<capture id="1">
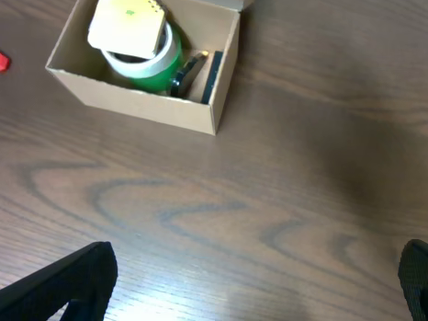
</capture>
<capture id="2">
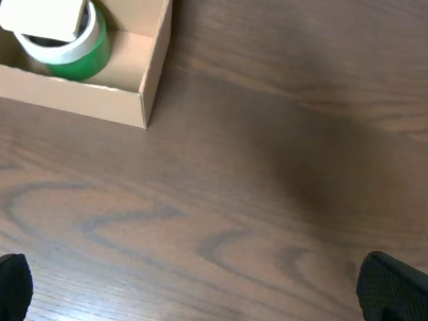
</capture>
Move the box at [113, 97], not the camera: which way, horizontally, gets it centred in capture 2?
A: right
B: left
A
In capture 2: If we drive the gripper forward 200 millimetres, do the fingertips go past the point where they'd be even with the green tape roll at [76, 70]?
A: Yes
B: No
B
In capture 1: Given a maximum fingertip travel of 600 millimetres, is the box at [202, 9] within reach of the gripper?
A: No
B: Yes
B
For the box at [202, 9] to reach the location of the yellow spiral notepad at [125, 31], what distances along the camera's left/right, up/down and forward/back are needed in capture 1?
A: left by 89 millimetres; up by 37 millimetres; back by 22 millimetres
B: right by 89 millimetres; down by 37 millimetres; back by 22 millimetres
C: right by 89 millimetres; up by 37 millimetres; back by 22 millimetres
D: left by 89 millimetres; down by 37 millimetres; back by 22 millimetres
D
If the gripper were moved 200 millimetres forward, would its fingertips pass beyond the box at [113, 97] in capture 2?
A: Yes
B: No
B
